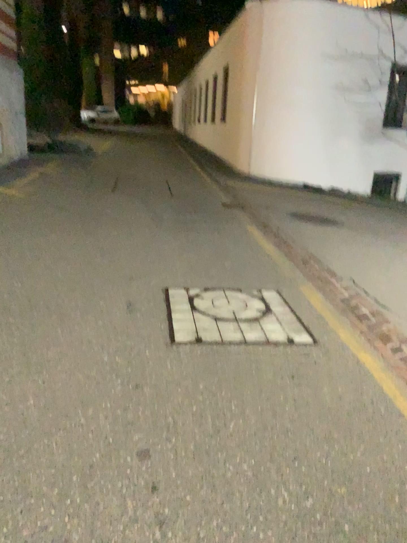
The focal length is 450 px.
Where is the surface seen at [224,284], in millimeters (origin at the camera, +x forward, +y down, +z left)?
(4535, 188, -221)

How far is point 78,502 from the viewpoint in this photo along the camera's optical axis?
1901 mm

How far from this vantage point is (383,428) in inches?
100

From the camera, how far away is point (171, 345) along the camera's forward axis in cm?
328

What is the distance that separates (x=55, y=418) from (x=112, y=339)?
36.6 inches

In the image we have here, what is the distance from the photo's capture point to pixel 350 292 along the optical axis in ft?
14.7

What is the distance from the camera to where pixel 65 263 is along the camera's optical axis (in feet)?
15.6

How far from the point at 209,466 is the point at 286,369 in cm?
108

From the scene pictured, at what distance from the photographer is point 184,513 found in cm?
190

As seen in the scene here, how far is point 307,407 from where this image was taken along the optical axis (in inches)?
105

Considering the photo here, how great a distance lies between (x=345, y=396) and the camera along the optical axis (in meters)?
2.81

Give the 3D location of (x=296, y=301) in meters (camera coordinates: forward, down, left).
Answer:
(4.21, 0.33, -0.88)

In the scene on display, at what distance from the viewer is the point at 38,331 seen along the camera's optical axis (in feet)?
10.9

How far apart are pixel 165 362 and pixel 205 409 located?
56cm

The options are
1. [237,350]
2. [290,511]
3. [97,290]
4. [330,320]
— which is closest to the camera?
[290,511]

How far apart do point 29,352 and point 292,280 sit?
2767 millimetres

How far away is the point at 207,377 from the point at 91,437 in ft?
2.86

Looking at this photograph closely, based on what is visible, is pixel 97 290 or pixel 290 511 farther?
pixel 97 290

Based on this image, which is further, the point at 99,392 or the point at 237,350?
the point at 237,350

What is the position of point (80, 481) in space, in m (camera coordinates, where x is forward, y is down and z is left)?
(2.01, 0.96, 0.54)

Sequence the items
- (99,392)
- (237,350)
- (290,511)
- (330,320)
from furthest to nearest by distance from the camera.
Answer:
(330,320), (237,350), (99,392), (290,511)

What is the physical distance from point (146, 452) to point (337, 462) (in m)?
0.95

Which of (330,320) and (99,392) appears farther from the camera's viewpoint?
(330,320)
